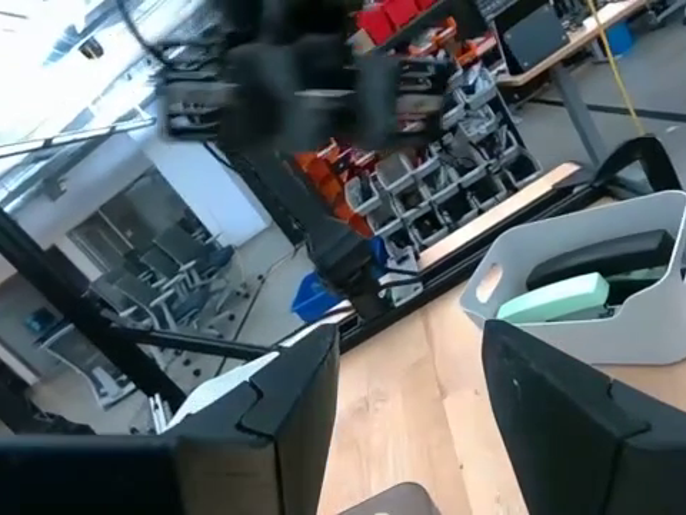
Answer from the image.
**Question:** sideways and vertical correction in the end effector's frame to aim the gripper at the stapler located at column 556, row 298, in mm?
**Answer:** Move the gripper 167 mm right and 128 mm down.

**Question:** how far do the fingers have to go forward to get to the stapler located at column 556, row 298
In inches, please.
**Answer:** 11.6 in.

